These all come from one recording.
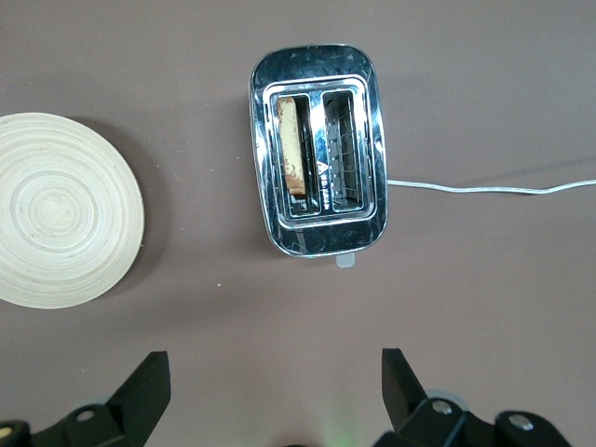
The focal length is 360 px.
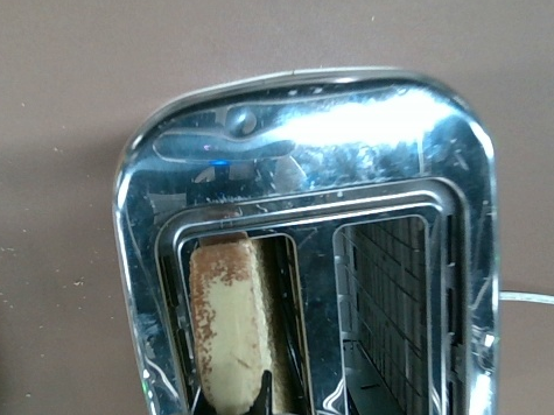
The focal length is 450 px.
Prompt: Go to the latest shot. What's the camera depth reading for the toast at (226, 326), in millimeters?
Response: 138 millimeters

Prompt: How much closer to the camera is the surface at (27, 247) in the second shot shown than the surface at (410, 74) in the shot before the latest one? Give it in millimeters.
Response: 257 millimeters

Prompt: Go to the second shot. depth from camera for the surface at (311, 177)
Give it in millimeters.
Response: 164 millimeters

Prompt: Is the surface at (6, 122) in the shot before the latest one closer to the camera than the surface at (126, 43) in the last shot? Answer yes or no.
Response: no

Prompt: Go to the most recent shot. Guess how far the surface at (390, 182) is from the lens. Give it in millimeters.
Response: 168 millimeters

